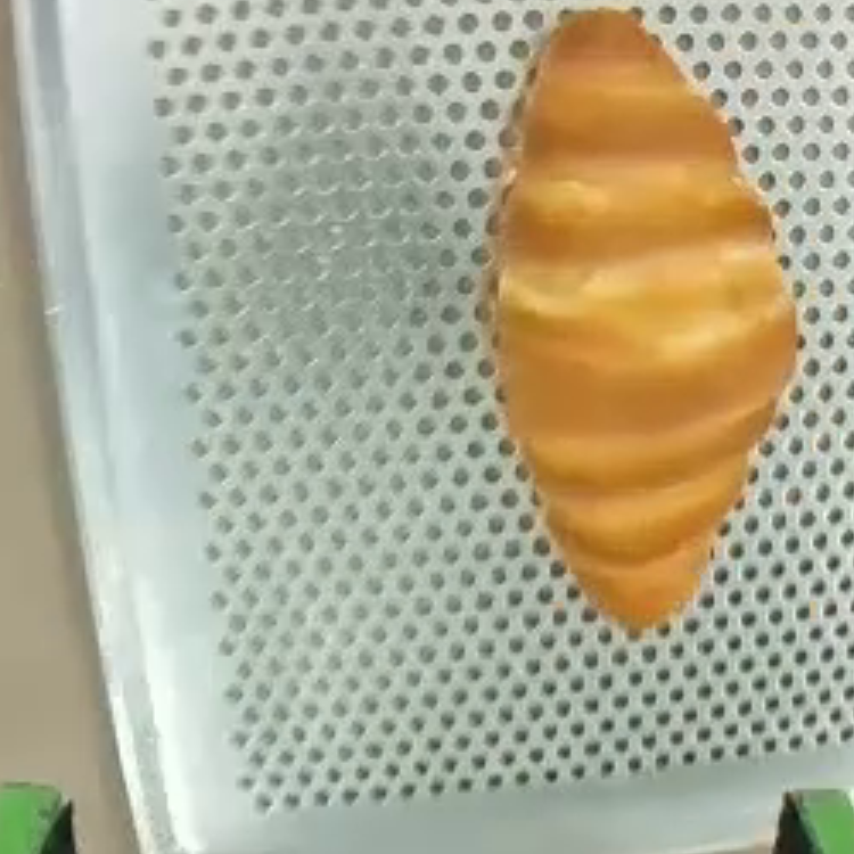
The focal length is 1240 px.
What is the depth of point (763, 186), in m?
0.300
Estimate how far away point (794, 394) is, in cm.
31.8
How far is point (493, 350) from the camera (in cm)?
30.5
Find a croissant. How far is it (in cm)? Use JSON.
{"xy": [643, 298], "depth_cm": 25.8}
